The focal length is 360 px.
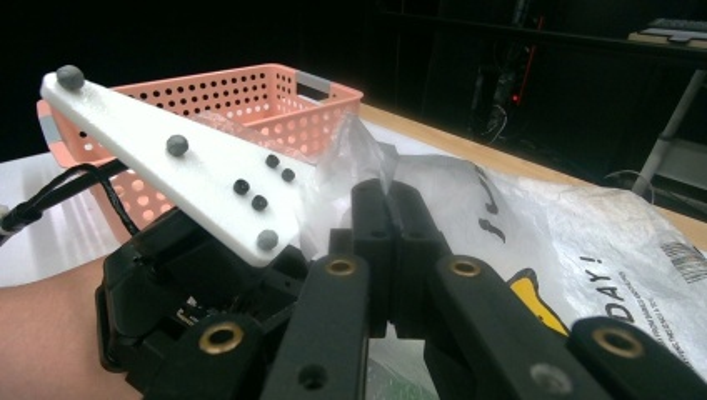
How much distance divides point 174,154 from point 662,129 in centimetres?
171.3

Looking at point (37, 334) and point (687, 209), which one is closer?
point (37, 334)

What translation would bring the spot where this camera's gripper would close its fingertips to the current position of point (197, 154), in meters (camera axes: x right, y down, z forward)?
(-0.058, -0.021, 0.002)

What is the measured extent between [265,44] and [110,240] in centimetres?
120.5

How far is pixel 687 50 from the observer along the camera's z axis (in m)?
0.761

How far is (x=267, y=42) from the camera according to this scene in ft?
4.432

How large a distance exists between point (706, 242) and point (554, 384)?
0.432m

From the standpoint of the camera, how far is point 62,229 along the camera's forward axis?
331 millimetres

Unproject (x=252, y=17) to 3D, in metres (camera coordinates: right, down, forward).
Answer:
(-0.350, -0.637, 1.259)

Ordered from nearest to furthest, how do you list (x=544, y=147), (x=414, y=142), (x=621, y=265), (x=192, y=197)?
(x=192, y=197) → (x=621, y=265) → (x=414, y=142) → (x=544, y=147)

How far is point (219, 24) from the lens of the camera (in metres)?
1.161

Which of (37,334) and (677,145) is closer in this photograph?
(37,334)

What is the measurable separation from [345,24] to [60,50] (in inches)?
38.21

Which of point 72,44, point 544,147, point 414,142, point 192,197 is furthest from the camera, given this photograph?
point 544,147

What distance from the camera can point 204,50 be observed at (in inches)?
44.94

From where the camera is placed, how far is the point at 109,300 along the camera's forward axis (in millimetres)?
119

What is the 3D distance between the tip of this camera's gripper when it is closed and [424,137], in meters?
0.472

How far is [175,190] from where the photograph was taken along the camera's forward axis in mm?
102

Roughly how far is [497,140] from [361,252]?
205.5 centimetres

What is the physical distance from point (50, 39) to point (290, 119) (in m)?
0.850

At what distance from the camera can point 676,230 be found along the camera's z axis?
29.1 centimetres

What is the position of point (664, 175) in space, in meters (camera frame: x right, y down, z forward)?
(1.174, -0.091, 1.355)

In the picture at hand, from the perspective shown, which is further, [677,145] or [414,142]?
[677,145]

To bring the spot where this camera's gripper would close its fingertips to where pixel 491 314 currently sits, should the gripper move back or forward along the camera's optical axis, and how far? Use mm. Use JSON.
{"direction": "back", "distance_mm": 54}

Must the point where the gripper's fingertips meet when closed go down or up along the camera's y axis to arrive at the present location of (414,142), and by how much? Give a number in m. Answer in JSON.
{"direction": "up", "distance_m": 0.089}

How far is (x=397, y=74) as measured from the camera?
4.950ft

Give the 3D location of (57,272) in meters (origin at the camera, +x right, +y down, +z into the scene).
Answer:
(-0.233, 0.057, 0.284)
